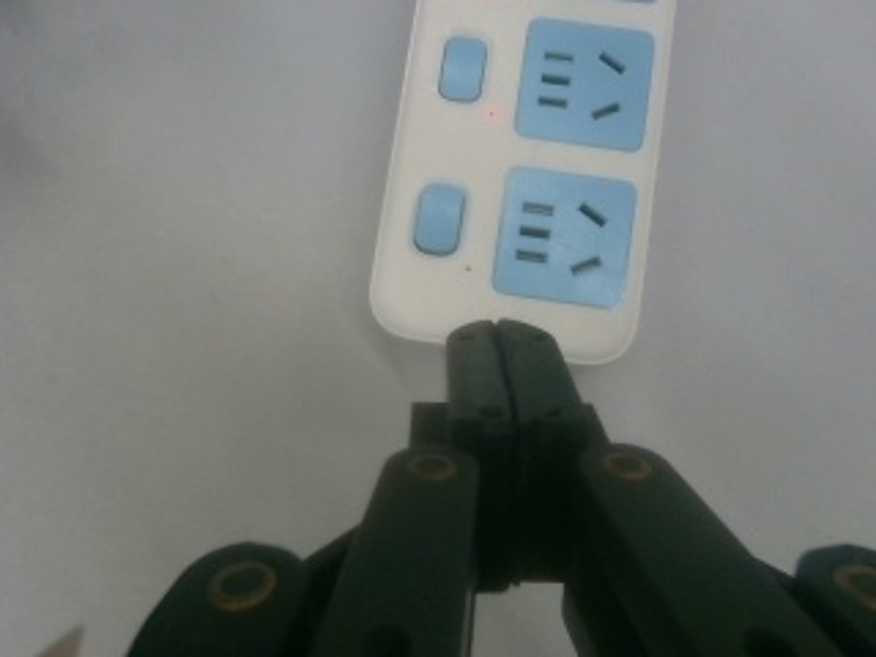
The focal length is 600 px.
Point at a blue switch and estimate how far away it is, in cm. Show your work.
Pixel: (466, 50)
Edges: (458, 98), (468, 39)
Span in the image = sqrt((468 - 458)**2 + (98 - 39)**2) = 60 px
Physical span ~ 1.7 cm
Depth = focal length * physical span / span in the image = 600 * 1.7 / 60 = 17.0 cm
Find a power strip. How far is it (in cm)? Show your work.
Pixel: (513, 225)
Edges: (391, 150), (652, 185)
Span in the image = sqrt((652 - 391)**2 + (185 - 150)**2) = 263 px
Physical span ~ 7.0 cm
Depth = focal length * physical span / span in the image = 600 * 7.0 / 263 = 16.0 cm
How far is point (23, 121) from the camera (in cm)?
19.3
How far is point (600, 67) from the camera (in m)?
0.16
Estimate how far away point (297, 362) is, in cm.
18.5
